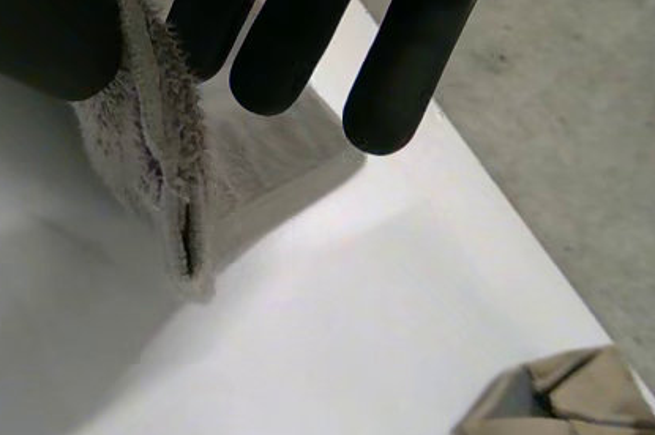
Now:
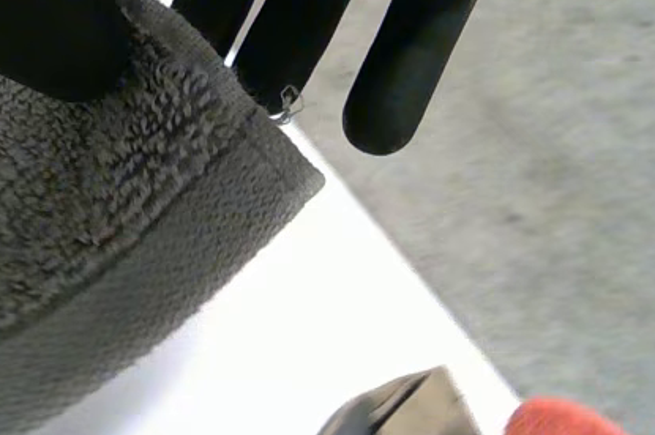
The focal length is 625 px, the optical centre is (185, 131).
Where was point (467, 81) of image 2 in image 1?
[637, 72]
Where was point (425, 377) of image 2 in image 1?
[596, 353]
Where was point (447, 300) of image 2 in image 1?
[588, 295]
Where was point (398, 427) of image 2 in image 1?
[571, 396]
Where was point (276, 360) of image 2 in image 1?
[441, 319]
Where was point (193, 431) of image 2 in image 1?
[376, 367]
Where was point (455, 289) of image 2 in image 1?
[599, 285]
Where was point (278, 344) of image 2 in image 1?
[441, 305]
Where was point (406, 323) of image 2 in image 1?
[551, 310]
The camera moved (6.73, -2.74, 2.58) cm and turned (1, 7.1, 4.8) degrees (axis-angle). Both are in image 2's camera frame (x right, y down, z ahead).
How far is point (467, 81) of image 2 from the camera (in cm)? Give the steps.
Same point in image 1: (637, 72)
Lens distortion: too large to triangulate
Depth ≈ 56.7 cm
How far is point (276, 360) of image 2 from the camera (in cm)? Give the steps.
Same point in image 1: (441, 319)
Lens distortion: small
Without the rotation = (441, 319) rotated by (-1, -7.1, -4.8) degrees = (370, 304)
Shift in x = 370 - 276 = 94 px
Pixels from centre = 370 - 185 = 185 px
Depth = (focal length × move right - pixels from centre × move ahead) / shift = (625 × 6.73 - 185 × 2.58) / 94 = (4206.25 - 477.3) / 94 = 3728.95 / 94 = 39.7 cm
